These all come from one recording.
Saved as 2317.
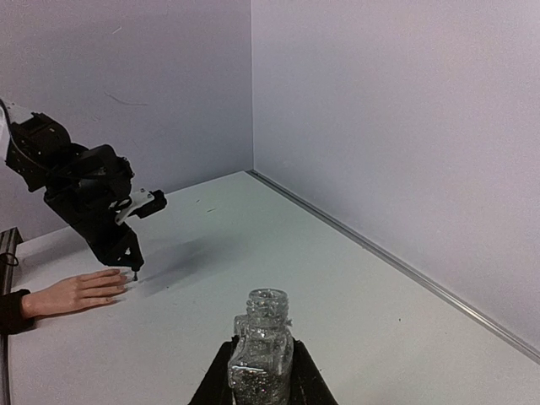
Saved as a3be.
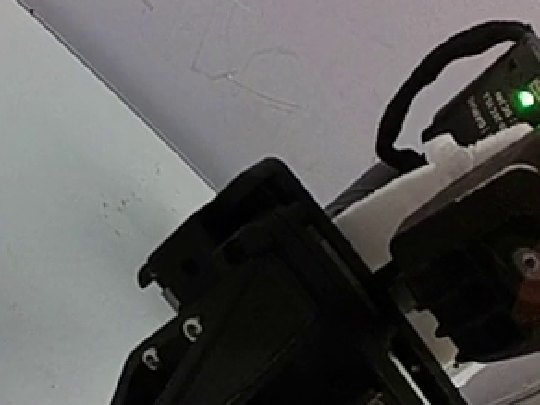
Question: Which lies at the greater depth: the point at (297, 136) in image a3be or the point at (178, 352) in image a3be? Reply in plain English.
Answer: Comparing the point at (178, 352) in image a3be and the point at (297, 136) in image a3be, the more distant object is the point at (297, 136) in image a3be.

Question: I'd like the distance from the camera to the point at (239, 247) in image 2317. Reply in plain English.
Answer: The scene depth at the point at (239, 247) in image 2317 is 0.584 metres.

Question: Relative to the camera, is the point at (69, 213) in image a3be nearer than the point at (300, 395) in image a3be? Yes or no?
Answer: No.

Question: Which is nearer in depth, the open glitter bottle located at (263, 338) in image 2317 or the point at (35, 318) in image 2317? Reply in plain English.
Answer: Looking at the open glitter bottle located at (263, 338) in image 2317 and the point at (35, 318) in image 2317, what sits nearer the lens is the open glitter bottle located at (263, 338) in image 2317.

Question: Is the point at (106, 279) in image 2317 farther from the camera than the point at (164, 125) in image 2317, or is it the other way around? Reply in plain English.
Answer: Of the point at (106, 279) in image 2317 and the point at (164, 125) in image 2317, the more remote from the camera is the point at (164, 125) in image 2317.

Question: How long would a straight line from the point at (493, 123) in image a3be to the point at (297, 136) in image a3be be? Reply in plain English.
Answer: A string stretched from the point at (493, 123) in image a3be to the point at (297, 136) in image a3be would measure 0.558 metres.

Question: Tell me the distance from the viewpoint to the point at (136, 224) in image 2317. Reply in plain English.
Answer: The point at (136, 224) in image 2317 has a depth from the camera of 0.654 metres.

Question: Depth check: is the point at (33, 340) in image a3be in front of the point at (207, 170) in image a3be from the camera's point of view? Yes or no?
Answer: Yes.

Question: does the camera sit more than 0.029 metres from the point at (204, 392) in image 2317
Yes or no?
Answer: Yes.

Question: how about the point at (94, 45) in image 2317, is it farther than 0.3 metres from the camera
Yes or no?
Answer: Yes.

